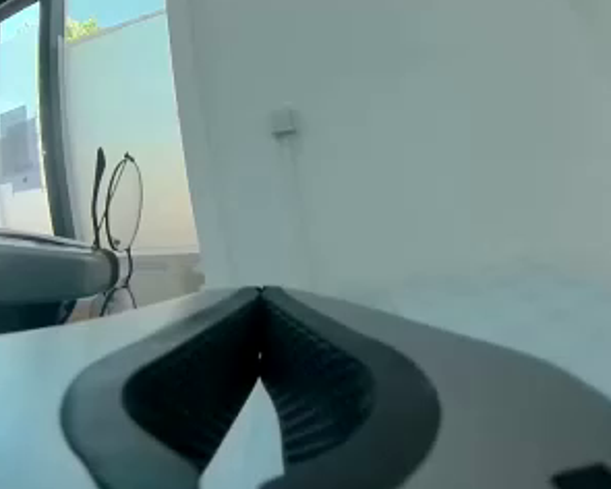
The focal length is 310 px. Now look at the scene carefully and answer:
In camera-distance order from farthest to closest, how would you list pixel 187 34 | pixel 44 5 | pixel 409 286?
1. pixel 44 5
2. pixel 187 34
3. pixel 409 286

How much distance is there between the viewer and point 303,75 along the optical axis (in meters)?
0.92

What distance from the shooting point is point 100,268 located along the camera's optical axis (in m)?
0.16

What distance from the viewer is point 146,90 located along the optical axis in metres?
1.25

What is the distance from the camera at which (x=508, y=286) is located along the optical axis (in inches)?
26.70

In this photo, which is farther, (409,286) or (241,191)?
(241,191)

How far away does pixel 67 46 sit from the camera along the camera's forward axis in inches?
47.88

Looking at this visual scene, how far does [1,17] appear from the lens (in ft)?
3.78

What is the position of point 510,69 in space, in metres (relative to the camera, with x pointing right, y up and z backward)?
(0.730, 0.541, -0.871)

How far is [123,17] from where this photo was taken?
1.16 m

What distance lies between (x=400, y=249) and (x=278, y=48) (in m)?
0.80

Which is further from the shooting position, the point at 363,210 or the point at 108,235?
the point at 108,235

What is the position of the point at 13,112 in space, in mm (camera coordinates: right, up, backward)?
(-1812, 672, -1339)

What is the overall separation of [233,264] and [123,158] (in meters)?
0.84

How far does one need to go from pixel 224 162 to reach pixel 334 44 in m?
0.56

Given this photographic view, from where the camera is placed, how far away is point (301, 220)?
1.06 meters

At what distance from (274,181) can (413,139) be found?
480 millimetres

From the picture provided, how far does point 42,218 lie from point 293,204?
61.08 inches

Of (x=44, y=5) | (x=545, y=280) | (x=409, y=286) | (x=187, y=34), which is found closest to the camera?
(x=545, y=280)

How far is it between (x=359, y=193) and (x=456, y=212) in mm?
337

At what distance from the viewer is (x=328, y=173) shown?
1011mm

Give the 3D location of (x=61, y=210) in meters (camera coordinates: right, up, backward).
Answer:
(-1.332, 0.103, -1.446)

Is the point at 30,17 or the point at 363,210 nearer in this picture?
the point at 363,210
